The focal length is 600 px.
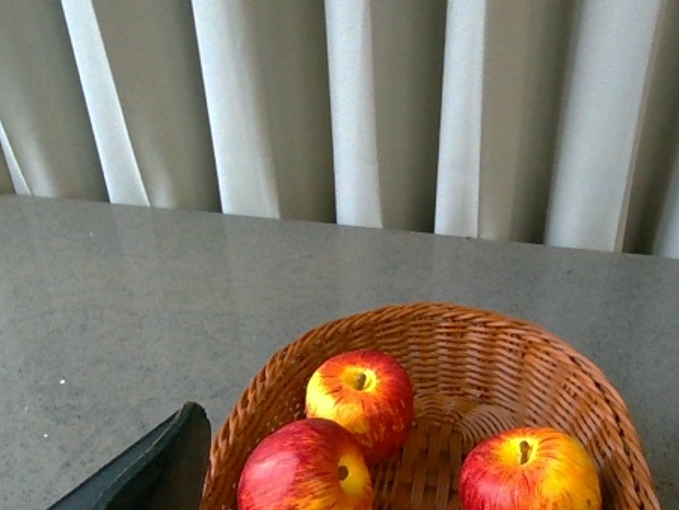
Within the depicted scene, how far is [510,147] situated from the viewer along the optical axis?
0.639 meters

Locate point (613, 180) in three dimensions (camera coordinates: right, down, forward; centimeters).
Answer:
(29.0, -7.9, 61.9)

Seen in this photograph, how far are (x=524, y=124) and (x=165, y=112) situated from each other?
415 mm

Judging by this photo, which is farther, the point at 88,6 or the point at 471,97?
the point at 88,6

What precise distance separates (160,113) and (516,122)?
1.351 ft

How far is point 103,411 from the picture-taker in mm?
470

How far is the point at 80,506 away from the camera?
0.073 meters

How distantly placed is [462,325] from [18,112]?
0.638 m

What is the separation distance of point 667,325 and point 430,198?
31.3 centimetres

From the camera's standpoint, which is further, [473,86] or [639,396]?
[473,86]

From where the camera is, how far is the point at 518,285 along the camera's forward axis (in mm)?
601

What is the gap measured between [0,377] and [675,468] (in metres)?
0.528

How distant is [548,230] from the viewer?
27.18 inches

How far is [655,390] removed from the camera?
0.452 meters

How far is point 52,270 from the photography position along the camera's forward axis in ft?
2.230

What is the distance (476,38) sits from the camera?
580 millimetres

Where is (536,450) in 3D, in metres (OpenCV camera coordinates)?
(0.103, 0.102, 0.299)

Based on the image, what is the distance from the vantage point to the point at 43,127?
804 millimetres

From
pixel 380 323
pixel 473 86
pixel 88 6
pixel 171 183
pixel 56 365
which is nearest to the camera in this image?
pixel 380 323

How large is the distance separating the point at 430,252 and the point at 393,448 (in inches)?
13.69

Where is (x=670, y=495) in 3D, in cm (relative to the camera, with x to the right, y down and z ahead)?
(21.6, 15.7, 36.4)

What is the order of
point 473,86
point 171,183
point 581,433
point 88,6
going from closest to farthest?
point 581,433, point 473,86, point 88,6, point 171,183

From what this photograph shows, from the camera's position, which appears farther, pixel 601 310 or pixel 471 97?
pixel 471 97
